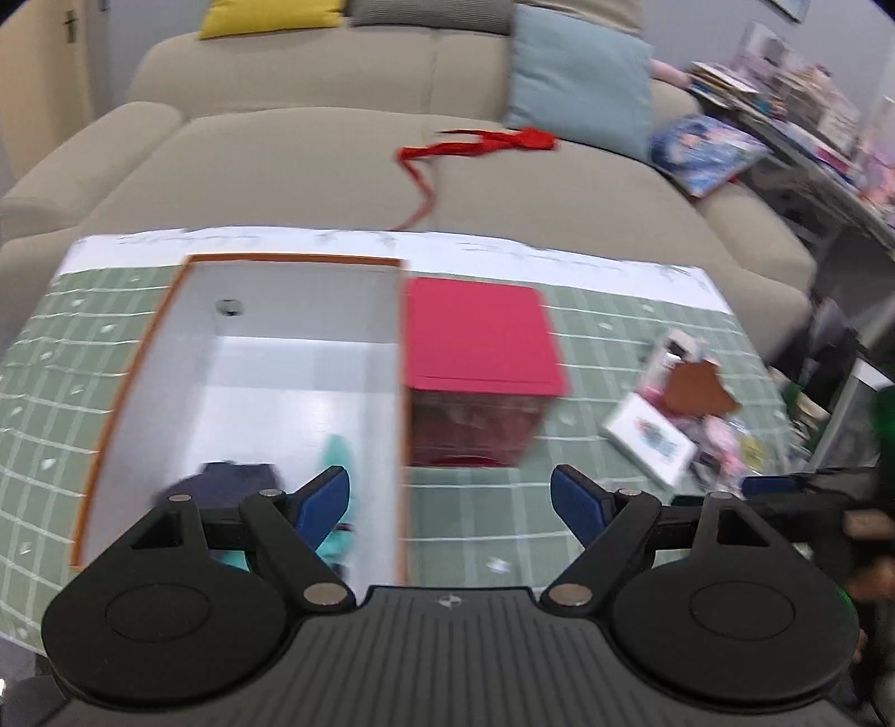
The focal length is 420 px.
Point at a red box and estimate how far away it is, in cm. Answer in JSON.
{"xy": [483, 374], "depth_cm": 29.3}
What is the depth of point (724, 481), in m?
0.399
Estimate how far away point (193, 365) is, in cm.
36.2
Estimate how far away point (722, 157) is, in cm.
86.3
